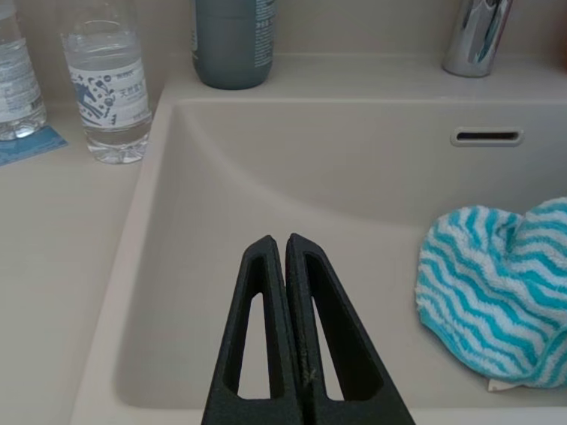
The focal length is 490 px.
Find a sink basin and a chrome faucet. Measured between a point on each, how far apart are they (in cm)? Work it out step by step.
Sink basin: pixel (322, 159), depth ≈ 49.2 cm
Chrome faucet: pixel (486, 29), depth ≈ 47.4 cm
Gap across the image ≈ 20.2 cm
Depth gap = 49.2 - 47.4 = 1.8 cm
Straight-line distance = sqrt(gap across the image^2 + depth gap^2) = sqrt(20.2^2 + 1.8^2) = 20.3 cm
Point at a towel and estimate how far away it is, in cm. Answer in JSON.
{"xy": [535, 328], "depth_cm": 38.2}
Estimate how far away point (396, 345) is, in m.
0.408
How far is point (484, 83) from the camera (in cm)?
49.2
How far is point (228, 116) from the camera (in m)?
0.470
